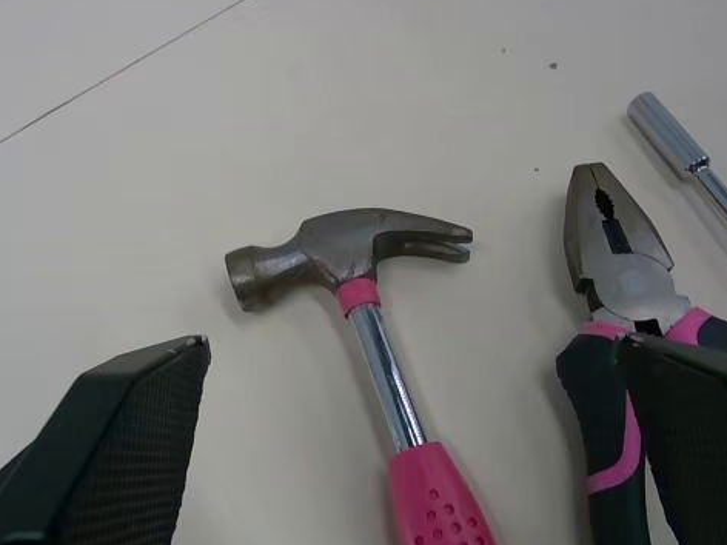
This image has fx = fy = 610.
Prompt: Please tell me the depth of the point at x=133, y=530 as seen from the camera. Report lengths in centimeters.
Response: Looks like 7.0 cm.

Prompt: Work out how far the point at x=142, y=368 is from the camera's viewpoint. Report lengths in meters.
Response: The point at x=142, y=368 sits about 0.077 m away.

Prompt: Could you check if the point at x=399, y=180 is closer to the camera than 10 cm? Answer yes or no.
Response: No

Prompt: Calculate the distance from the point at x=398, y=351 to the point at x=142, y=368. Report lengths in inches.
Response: It comes to 4.3 in.

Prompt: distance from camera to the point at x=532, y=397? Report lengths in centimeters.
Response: That's 16.7 cm.

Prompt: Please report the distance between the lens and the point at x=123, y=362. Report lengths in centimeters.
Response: 8.1 cm.

